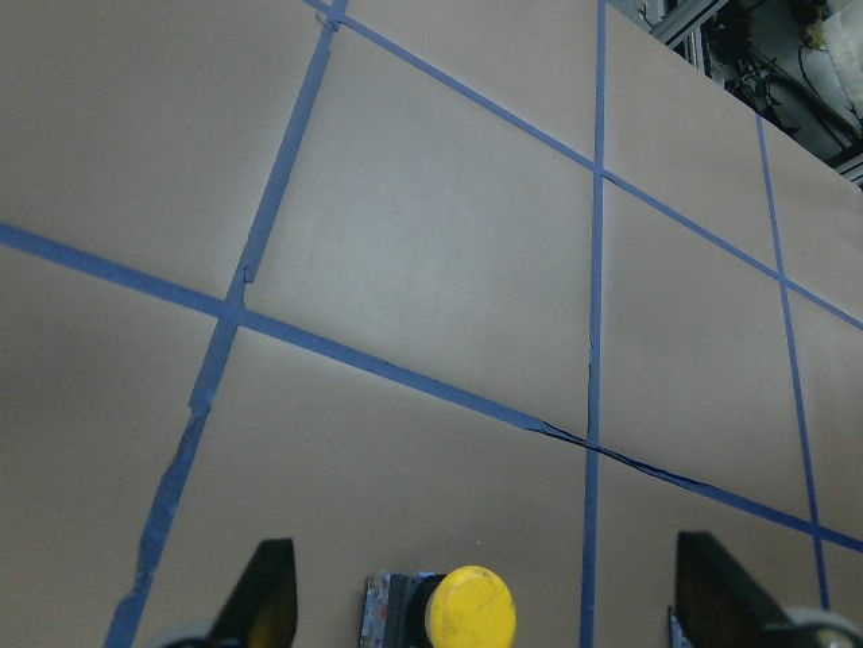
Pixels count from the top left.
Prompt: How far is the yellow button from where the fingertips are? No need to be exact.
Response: ~9 cm

